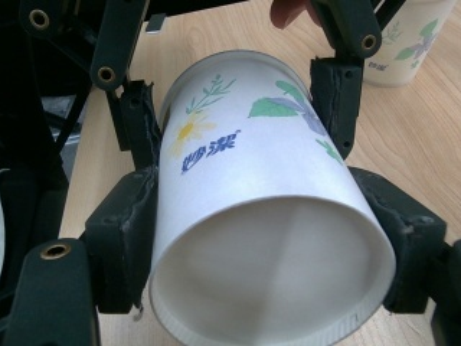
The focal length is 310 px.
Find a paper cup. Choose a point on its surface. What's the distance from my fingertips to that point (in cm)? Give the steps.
Where the fingertips would meet: pixel (248, 191), depth ≈ 11.2 cm
Paper cup: pixel (272, 276), depth ≈ 6.9 cm
Ahead = object depth - fingertip depth = 6.9 - 11.2 = -4.3 cm
Right of the fingertips ≈ 0.2 cm
Down from the fingertips ≈ 1.6 cm
Straight-line distance = √(ahead² + right² + down²) = √((-4.3)² + 0.2² + 1.6²) = 4.6 cm
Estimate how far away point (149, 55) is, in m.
0.37
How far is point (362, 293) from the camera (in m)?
0.07
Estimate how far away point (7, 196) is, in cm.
27.8
